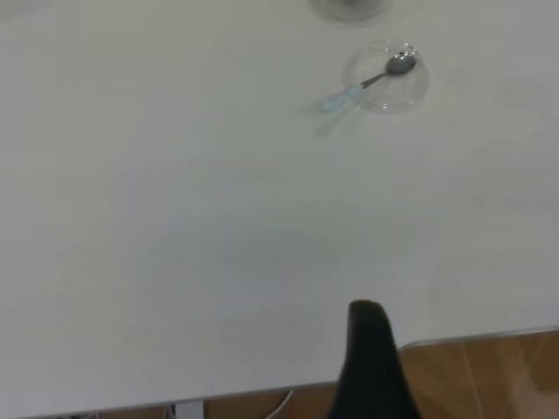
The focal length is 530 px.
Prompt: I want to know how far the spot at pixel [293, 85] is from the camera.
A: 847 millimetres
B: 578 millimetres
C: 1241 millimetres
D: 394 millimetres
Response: B

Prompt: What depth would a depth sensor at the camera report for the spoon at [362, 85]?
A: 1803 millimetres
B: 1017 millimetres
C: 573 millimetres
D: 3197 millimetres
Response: C

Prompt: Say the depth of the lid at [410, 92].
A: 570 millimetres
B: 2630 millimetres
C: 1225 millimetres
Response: A

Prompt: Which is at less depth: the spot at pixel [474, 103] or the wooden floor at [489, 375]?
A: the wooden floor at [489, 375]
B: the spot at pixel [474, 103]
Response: B

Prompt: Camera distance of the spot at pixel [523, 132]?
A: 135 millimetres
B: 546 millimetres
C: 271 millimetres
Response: B

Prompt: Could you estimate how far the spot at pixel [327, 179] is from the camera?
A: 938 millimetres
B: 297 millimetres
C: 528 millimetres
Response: C

